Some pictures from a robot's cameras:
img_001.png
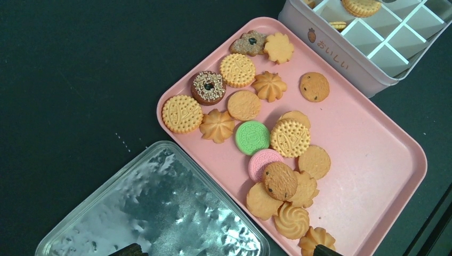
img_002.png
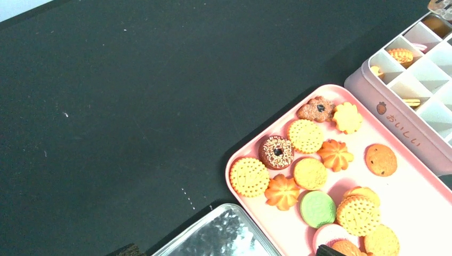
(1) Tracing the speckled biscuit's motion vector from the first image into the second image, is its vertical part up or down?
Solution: up
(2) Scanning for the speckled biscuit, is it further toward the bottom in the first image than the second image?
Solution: yes
